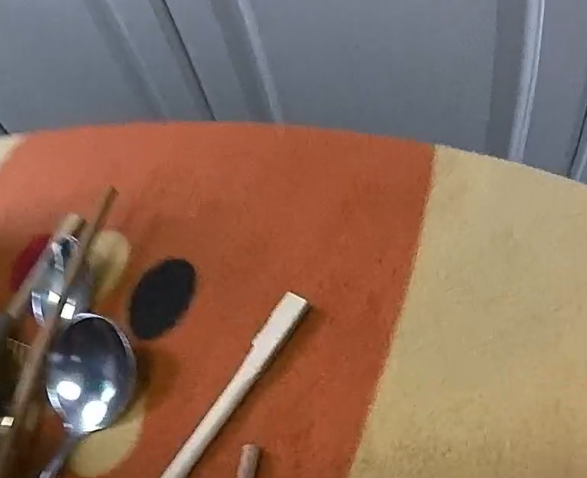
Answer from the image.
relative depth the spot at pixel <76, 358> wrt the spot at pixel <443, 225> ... -0.03 m
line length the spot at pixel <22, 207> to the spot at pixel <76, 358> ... 0.14 m
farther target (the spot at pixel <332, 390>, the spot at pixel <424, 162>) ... the spot at pixel <424, 162>
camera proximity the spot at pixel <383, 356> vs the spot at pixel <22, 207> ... the spot at pixel <383, 356>
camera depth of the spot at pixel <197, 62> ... 0.55 m
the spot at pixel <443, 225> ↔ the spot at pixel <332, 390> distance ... 0.08 m
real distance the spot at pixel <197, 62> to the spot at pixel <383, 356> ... 0.50 m
